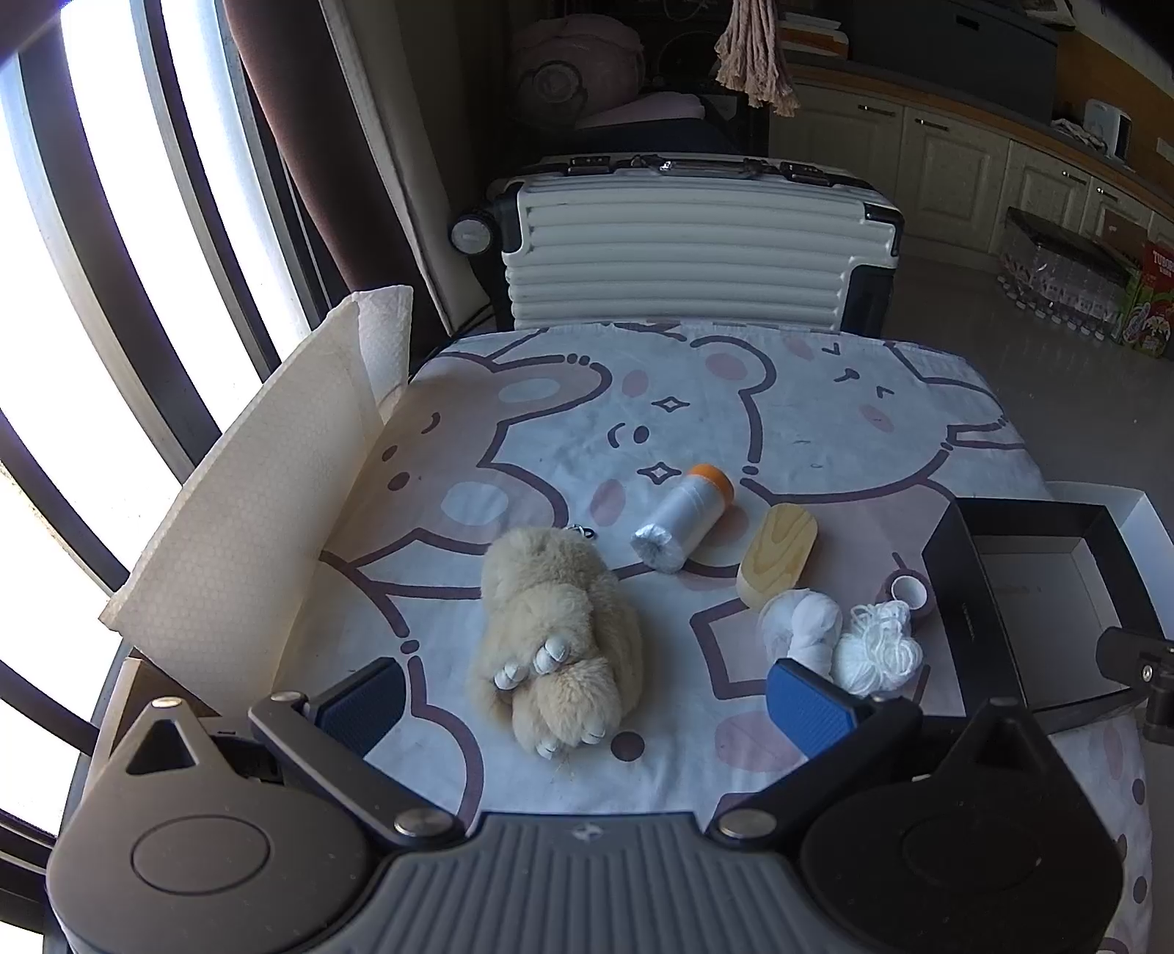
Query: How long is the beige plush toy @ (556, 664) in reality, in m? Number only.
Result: 0.148
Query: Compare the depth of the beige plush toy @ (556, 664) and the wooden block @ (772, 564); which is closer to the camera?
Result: beige plush toy
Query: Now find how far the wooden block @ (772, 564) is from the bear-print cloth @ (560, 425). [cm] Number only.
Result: 25.8
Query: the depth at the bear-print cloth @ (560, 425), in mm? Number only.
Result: 536
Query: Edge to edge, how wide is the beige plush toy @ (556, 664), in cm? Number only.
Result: 10.0
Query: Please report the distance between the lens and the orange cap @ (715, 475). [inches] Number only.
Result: 16.4
